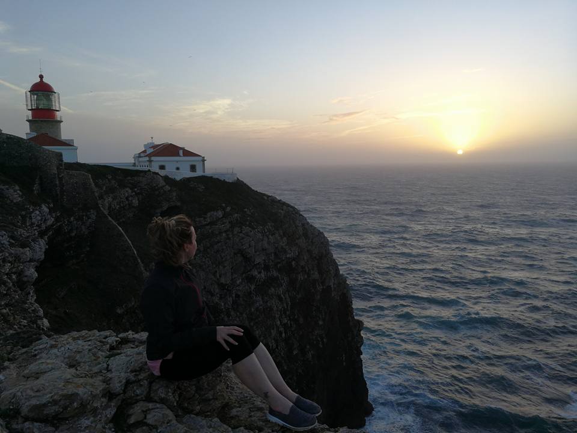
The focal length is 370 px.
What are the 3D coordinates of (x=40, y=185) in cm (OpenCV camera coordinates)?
(-1102, -138, 1655)

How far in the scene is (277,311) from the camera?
80.3 feet

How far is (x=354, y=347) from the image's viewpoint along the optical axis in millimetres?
27766

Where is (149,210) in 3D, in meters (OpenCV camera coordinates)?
(-9.69, -0.40, 25.94)

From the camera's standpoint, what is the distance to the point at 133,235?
22.8 meters

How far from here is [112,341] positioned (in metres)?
7.09

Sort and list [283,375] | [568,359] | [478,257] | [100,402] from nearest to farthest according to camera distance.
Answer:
[100,402], [283,375], [568,359], [478,257]

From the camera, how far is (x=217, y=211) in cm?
2752

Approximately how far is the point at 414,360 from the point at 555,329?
1361 cm

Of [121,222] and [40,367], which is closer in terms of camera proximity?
[40,367]

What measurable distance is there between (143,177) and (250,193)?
933cm

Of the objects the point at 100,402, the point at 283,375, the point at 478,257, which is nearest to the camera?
the point at 100,402

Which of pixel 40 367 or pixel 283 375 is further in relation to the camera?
pixel 283 375

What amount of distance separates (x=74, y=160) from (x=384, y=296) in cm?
3718

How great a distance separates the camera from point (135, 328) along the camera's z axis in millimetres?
15648

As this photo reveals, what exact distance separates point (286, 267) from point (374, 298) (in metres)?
17.5

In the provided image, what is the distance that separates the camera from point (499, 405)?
23922mm

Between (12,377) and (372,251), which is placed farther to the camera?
(372,251)

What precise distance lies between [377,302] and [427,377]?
1272 centimetres

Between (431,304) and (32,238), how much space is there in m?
35.6

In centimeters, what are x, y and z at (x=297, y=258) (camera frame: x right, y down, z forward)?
(70, 313, 2792)

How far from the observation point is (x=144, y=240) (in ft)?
75.6

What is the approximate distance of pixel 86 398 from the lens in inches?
197
